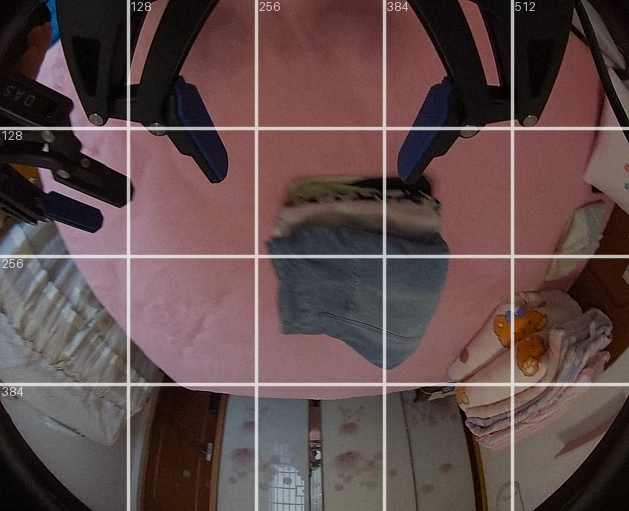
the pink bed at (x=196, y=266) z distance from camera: 55 centimeters
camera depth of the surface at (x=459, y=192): 44 centimeters
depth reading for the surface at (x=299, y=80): 32 centimeters
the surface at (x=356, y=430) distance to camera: 133 centimeters
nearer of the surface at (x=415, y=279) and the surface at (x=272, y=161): the surface at (x=415, y=279)
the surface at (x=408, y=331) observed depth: 38 centimeters
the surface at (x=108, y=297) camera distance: 61 centimeters
